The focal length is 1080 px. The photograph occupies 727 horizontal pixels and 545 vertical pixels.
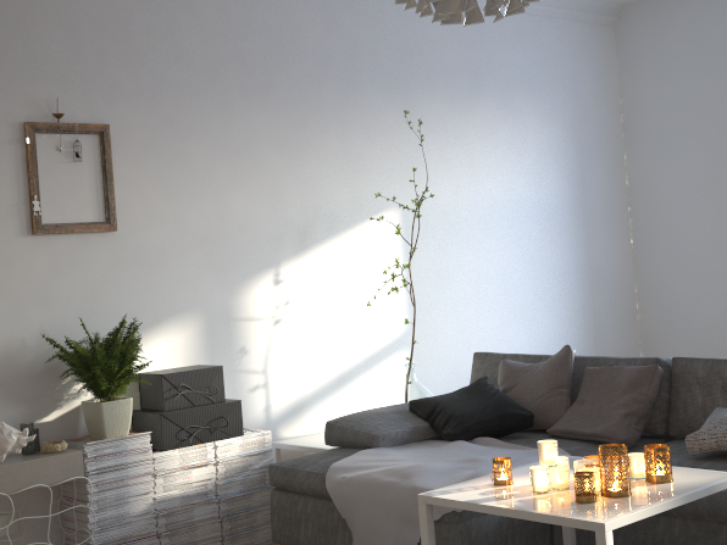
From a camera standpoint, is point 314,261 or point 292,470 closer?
point 292,470

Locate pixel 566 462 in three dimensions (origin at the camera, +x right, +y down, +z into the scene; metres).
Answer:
(0.62, 0.58, 3.35)

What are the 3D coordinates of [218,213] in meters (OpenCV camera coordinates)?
(-0.68, -0.28, 5.05)

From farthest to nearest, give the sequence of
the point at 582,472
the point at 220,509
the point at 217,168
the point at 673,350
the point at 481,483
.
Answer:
the point at 673,350, the point at 217,168, the point at 220,509, the point at 481,483, the point at 582,472

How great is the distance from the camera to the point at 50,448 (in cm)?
415

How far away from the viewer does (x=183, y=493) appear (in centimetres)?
455

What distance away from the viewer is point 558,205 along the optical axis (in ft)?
22.3

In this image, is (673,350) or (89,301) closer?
(89,301)

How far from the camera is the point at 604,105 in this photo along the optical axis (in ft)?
23.5

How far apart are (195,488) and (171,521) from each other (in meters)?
0.18

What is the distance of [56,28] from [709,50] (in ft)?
13.6

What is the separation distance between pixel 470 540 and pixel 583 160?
3.79 metres

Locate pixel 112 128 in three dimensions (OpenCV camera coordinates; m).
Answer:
(-1.10, -0.63, 4.69)

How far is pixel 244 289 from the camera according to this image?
513 centimetres

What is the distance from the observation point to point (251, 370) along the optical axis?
16.8 ft

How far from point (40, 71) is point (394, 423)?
6.92 ft

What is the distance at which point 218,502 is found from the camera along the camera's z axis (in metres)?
4.69

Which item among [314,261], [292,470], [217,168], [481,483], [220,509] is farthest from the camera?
[314,261]

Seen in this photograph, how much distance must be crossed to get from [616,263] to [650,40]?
1.46 metres

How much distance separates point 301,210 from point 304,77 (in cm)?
68

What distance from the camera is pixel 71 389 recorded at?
4497 mm

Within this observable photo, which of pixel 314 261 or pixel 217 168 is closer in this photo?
pixel 217 168

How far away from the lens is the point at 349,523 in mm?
4098
